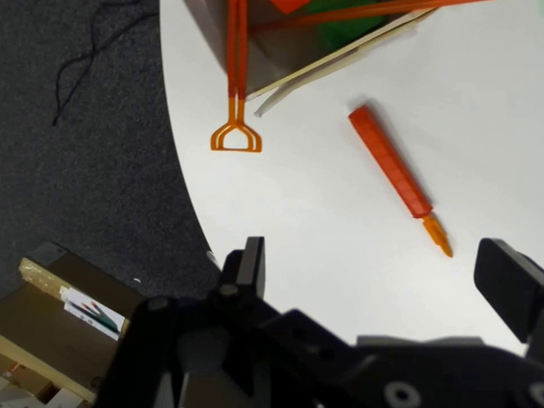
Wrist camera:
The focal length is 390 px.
point-to-point distance the spot at (170, 202)–the white table at (326, 284) (millimetres) = 1117
camera range to the white table at (326, 284) (millimetres) = 503
camera range to the spot at (22, 242) (millimetres) = 1961
deeper of the spot at (385, 96) and the spot at (316, 308) = spot at (316, 308)
range to the spot at (101, 160) (millimetres) = 1542
est. distance the spot at (316, 308) to the spot at (22, 242) (millimetres) = 1919
the spot at (155, 243) depth beyond the spot at (274, 51) (millimetres) = 1253
the spot at (170, 202) range from camera (millimetres) = 1514
